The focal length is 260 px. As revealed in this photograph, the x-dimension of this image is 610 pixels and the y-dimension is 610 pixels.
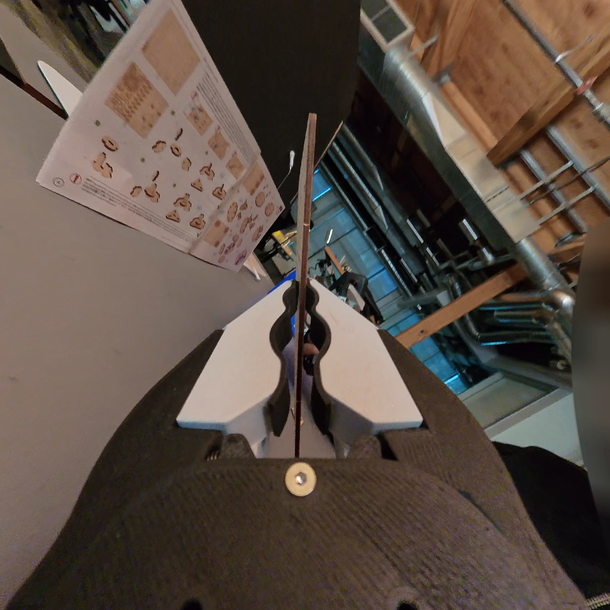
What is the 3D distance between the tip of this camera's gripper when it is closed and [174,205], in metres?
0.224

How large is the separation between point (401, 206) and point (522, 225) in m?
2.645

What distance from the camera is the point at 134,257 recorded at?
0.235m

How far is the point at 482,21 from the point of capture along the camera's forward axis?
7.928ft

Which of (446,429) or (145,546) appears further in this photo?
(446,429)

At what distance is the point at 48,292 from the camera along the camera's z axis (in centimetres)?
14.1

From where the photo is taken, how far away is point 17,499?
0.088 m

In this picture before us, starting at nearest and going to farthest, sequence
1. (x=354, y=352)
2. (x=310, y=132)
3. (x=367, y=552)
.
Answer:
1. (x=367, y=552)
2. (x=354, y=352)
3. (x=310, y=132)

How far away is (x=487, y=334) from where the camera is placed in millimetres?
3753

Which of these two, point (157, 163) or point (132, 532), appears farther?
point (157, 163)

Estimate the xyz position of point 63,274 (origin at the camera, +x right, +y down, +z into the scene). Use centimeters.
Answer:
(-14.8, -1.9, 15.7)

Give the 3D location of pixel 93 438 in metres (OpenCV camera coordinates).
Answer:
(-0.099, 0.062, 0.120)

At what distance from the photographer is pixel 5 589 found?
0.076 metres

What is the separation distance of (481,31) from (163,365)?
12.988 feet

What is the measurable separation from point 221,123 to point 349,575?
0.346 metres

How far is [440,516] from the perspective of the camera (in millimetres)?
45

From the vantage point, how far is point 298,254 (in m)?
0.150

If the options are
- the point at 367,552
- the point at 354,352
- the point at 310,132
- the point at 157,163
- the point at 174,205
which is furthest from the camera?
the point at 174,205

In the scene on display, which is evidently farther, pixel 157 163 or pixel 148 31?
pixel 157 163

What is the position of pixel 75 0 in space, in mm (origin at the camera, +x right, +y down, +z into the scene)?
(-2207, -2931, 2461)

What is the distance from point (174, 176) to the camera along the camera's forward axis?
0.268m

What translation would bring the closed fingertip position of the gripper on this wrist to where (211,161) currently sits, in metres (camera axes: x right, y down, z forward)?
(-0.108, -0.151, 0.141)

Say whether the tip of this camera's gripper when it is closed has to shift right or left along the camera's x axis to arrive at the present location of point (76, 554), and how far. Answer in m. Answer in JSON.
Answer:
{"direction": "left", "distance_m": 0.039}

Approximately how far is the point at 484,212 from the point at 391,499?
10.487 ft

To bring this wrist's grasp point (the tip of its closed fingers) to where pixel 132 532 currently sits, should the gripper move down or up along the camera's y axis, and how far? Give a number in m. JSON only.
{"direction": "down", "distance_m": 0.053}

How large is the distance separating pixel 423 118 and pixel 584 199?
69.67 inches

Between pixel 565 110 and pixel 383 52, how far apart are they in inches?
67.81
